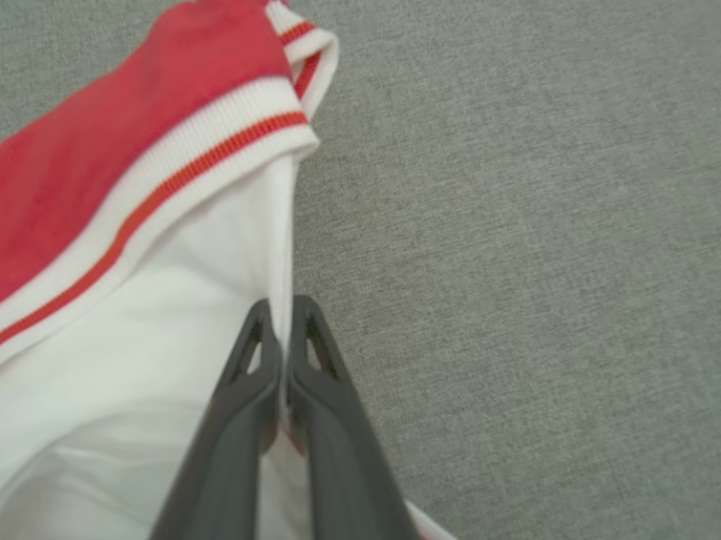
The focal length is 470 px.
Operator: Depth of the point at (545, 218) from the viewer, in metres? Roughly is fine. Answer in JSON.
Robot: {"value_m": 0.18}
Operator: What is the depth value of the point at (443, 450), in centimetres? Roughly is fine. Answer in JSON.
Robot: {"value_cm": 15}
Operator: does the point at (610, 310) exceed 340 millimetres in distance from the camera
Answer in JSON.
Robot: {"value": false}
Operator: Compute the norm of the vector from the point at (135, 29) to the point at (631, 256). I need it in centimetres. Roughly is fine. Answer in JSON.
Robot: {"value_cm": 20}
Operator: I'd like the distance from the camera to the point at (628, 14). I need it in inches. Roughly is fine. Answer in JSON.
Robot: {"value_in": 8}
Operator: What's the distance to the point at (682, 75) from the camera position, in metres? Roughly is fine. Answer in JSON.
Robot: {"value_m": 0.20}
